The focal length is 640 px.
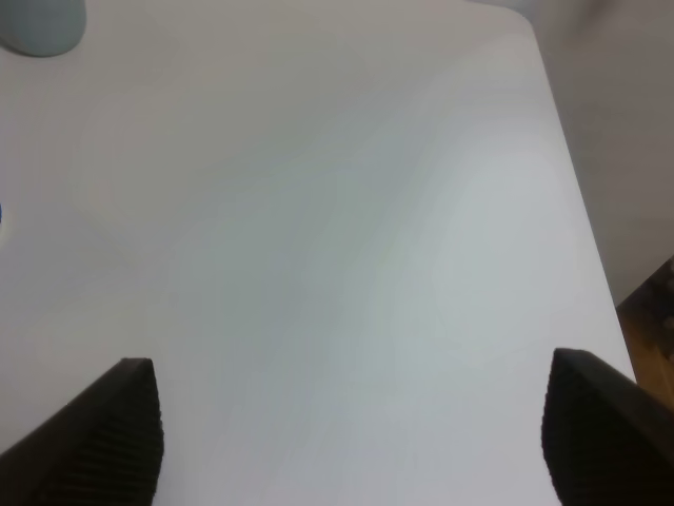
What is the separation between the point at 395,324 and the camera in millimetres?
390

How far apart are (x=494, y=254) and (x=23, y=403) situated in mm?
298

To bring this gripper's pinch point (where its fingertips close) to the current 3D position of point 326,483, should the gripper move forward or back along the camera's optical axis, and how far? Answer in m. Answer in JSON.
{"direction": "forward", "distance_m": 0.205}

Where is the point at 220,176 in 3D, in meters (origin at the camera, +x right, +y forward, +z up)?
(-0.079, 0.425, 0.051)

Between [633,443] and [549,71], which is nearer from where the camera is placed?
[633,443]

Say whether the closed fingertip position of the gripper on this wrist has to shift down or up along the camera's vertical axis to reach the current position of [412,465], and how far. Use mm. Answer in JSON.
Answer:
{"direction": "down", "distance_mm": 82}

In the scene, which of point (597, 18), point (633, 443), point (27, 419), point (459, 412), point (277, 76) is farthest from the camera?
point (597, 18)

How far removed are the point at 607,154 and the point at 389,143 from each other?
39.4cm

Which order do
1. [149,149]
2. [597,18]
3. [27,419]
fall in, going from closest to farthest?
[27,419] < [149,149] < [597,18]

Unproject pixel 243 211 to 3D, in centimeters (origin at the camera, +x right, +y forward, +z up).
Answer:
(-6.2, 41.2, 2.7)

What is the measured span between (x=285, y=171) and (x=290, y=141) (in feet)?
0.095

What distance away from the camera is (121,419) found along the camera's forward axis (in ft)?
0.327

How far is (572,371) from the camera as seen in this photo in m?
0.109

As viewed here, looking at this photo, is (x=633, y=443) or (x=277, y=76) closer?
(x=633, y=443)

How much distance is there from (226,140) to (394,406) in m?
0.214

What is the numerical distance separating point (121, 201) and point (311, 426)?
0.587 ft

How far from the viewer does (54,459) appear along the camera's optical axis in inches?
3.28

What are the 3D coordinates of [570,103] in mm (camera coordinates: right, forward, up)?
(251, 704, 163)

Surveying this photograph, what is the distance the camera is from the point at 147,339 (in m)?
0.347

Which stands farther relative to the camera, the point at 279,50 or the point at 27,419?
the point at 279,50

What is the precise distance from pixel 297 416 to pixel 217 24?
327 mm

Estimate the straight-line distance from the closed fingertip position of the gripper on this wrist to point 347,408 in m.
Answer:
0.237

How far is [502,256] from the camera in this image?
17.43 inches

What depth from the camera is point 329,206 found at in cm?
43.2

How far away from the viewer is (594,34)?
0.630 m

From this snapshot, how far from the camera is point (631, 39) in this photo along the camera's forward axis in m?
0.626

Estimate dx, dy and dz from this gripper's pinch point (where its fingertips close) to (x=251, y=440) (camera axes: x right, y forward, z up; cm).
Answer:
(-4.8, 20.9, -6.5)
